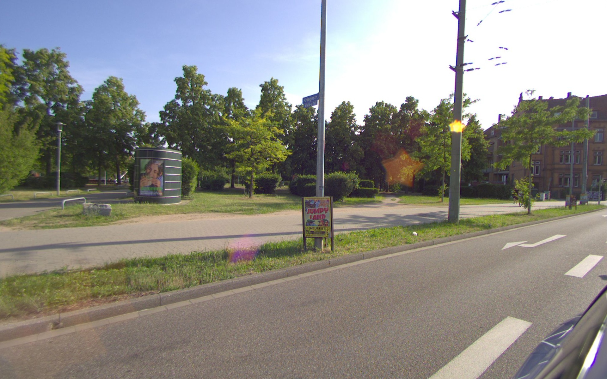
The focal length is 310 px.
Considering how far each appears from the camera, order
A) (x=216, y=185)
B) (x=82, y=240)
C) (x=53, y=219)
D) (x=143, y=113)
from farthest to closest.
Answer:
(x=143, y=113) → (x=216, y=185) → (x=53, y=219) → (x=82, y=240)

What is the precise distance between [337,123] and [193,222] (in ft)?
113

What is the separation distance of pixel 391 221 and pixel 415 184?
50472 mm

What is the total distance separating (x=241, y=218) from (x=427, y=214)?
9282 mm

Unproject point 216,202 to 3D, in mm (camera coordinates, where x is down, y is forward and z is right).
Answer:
(854, 16550, -4385)

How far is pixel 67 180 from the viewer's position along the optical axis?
99.9ft

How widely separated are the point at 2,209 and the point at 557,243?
18.3 m

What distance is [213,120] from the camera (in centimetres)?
3639

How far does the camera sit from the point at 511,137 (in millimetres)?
18939

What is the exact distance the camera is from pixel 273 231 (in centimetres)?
896

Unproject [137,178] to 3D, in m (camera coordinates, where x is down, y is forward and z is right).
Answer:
(-0.33, 15.30, -7.91)

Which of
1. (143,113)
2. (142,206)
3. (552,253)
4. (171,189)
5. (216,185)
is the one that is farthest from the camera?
(143,113)

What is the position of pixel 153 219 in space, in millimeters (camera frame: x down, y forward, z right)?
(1045, 10059, -4688)

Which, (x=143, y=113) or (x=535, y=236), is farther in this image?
(x=143, y=113)

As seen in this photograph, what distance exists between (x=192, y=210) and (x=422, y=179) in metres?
49.5

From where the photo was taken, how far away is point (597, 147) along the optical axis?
5187cm

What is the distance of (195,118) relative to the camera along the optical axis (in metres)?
33.7

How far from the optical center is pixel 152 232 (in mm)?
7872

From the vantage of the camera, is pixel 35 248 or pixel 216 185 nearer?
pixel 35 248

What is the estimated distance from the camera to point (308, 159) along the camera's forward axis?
3805 cm

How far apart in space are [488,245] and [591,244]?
3259mm

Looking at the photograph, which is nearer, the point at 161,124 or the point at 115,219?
the point at 115,219

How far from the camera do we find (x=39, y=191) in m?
23.2
